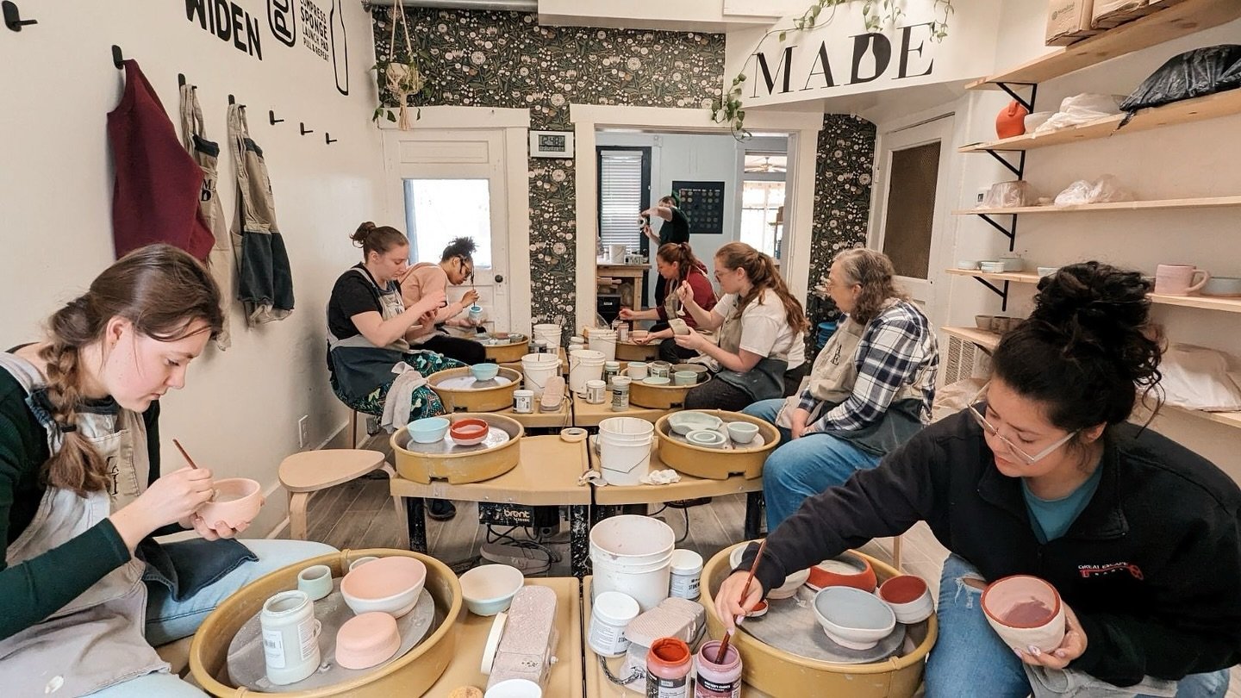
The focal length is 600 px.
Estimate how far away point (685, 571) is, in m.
1.201
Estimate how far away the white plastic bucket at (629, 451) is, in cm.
168.8
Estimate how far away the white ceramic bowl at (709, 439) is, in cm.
185.3
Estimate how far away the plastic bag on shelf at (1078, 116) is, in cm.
252.1
